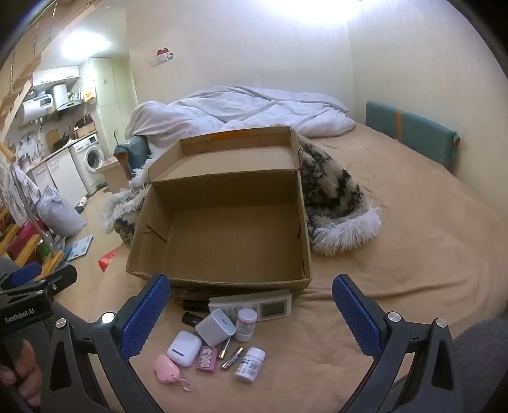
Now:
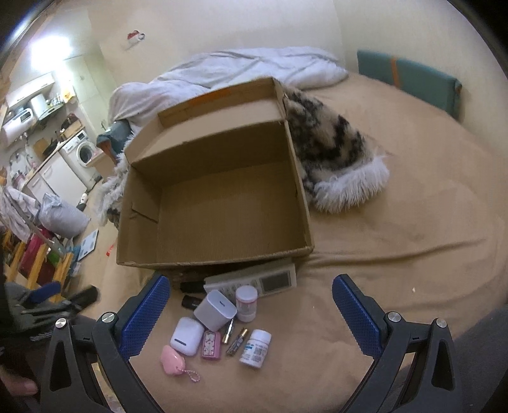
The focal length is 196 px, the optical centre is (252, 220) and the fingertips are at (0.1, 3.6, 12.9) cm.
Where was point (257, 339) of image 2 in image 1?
[253, 356]
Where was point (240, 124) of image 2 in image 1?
[257, 167]
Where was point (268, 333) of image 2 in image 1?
[263, 351]
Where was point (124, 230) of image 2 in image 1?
[137, 242]
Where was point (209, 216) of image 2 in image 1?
[216, 244]
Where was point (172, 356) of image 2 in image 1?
[167, 365]
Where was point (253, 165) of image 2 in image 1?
[262, 205]
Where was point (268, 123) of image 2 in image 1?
[283, 170]
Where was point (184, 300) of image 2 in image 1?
[184, 316]
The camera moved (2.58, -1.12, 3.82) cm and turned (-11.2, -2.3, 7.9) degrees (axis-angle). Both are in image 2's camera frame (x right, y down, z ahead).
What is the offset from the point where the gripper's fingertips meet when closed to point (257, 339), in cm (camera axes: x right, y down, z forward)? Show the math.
In image 1: (253, 356)
Lens distortion: too large to triangulate
Estimated depth ~ 19.8 cm
Right of the camera ~ 0.6 cm
Down from the camera ~ 13.9 cm
Offset = (right, down, depth) - fingertips = (0.6, 13.9, 19.8) - (0.1, 3.6, 12.9) = (0.5, 10.3, 6.9) cm
Is that point where the fingertips would close? no
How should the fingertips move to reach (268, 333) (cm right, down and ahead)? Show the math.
In image 1: (263, 351)
Lens distortion: too large to triangulate
Estimated depth ~ 20.7 cm
Right of the camera ~ 1.9 cm
Down from the camera ~ 13.6 cm
Offset = (right, down, depth) - fingertips = (1.9, 13.6, 20.7) - (0.1, 3.6, 12.9) = (1.8, 10.0, 7.8) cm
Is that point where the fingertips would close? no
